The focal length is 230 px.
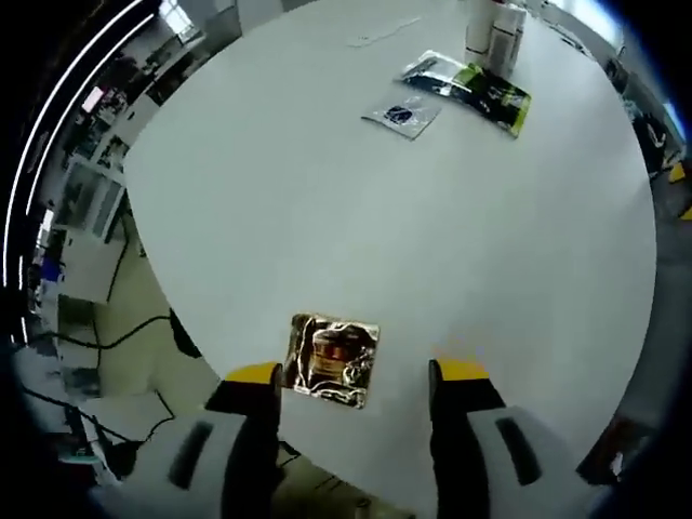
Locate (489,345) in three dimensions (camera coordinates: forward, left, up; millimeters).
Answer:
(133, -99, -61)

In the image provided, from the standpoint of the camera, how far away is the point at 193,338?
0.18 m

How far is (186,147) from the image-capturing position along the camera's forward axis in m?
0.26

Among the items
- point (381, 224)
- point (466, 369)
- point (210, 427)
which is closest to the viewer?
point (210, 427)

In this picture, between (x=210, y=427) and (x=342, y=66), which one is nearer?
(x=210, y=427)

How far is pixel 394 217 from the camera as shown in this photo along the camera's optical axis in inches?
6.58

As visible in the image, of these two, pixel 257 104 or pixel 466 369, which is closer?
pixel 466 369

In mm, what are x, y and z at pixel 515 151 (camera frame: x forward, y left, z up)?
(158, -158, 104)

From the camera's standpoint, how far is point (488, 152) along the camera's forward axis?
16.3cm

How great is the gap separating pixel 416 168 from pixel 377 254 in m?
0.08

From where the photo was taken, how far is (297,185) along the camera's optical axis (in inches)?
7.52

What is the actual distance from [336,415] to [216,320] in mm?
133

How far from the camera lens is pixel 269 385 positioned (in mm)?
82

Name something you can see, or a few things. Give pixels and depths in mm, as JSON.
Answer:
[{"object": "gold sachet", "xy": [333, 359], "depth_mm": 114}, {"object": "white counter", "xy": [433, 238], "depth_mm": 158}]

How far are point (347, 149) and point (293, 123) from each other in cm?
8.1

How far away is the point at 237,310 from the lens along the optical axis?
0.579 feet

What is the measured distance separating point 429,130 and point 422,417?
241 mm

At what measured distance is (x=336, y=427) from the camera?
14.0 cm
